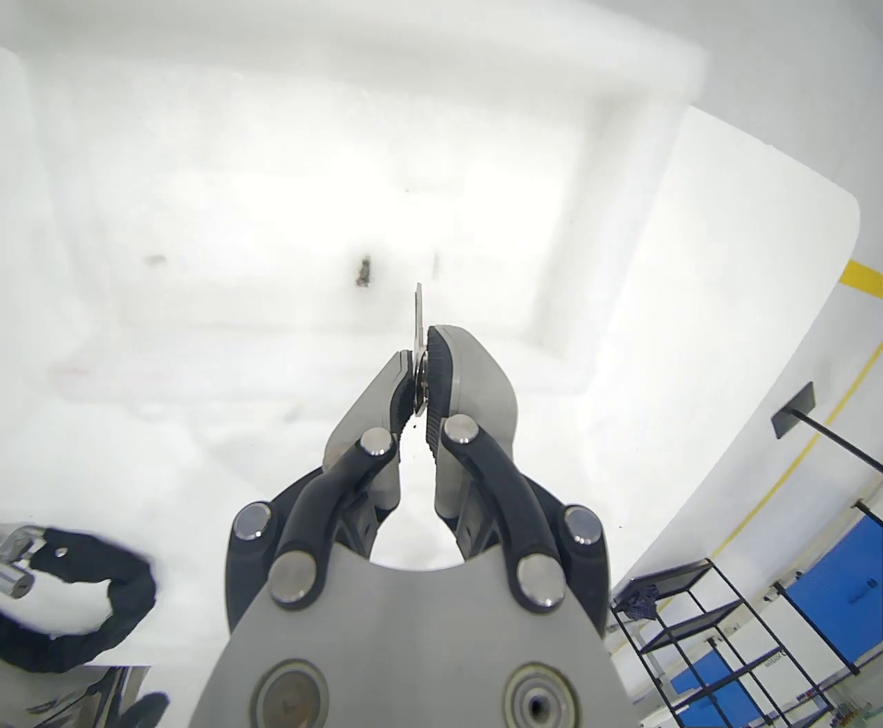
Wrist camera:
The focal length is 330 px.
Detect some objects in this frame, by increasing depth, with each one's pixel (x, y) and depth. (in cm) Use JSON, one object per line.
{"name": "white plastic bin", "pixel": [239, 200], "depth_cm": 14.7}
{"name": "black metal stand", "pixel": [639, 598], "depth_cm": 214.4}
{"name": "dark blue cloth", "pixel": [641, 604], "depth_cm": 214.5}

